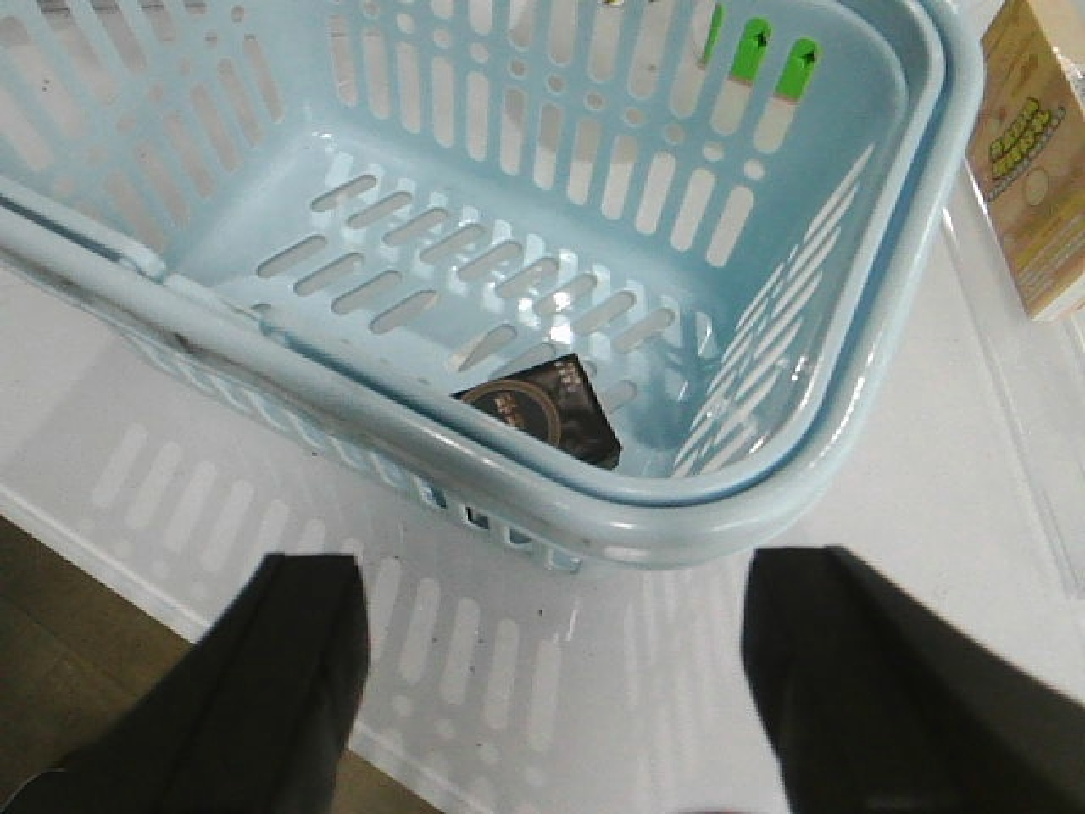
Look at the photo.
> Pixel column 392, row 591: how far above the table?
Its height is 0.0 inches.
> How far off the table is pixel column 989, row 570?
Its height is 0.0 inches.
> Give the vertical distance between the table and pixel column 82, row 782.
Its height is 11.2 inches.
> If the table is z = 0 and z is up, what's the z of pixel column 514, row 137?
It's 2.1 inches up.
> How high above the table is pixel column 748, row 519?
Its height is 7.4 inches.
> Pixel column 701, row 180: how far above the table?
Its height is 3.0 inches.
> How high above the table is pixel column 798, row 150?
Its height is 4.5 inches.
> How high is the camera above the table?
The camera is at 14.5 inches.
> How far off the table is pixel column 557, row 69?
Its height is 4.0 inches.
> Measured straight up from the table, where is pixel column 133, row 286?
Its height is 7.3 inches.
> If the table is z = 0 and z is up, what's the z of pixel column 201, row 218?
It's 1.0 inches up.
